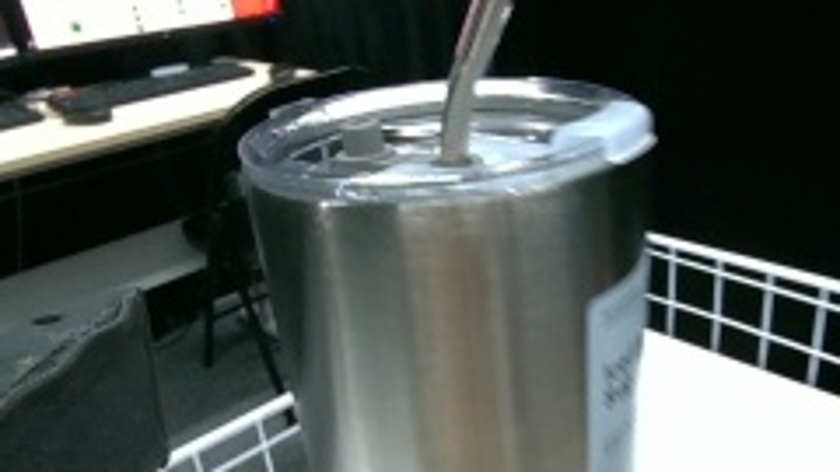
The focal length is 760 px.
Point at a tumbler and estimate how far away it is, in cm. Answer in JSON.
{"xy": [477, 421], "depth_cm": 14.8}
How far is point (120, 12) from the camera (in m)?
1.65
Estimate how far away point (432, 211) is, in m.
0.13
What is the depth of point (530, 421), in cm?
15.1
